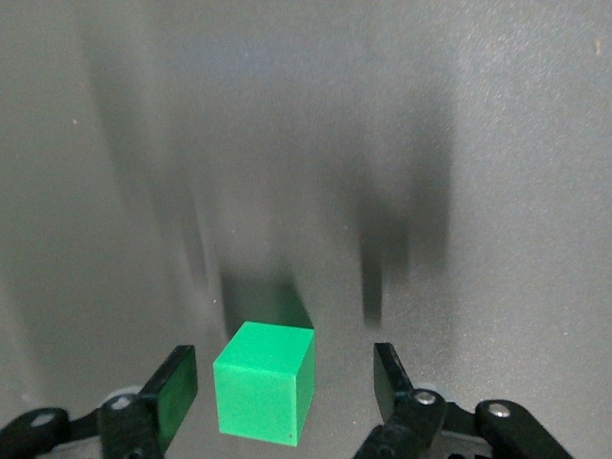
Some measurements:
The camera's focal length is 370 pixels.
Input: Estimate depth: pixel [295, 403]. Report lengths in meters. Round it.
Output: 0.14 m.
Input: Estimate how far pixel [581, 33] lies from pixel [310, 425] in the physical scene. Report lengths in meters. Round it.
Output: 0.20 m.
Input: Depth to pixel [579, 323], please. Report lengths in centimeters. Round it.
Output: 14 cm.
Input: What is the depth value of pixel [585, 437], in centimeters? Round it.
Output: 16 cm.
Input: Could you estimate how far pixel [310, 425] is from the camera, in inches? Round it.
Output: 7 in.
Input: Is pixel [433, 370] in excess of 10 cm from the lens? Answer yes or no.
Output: Yes.
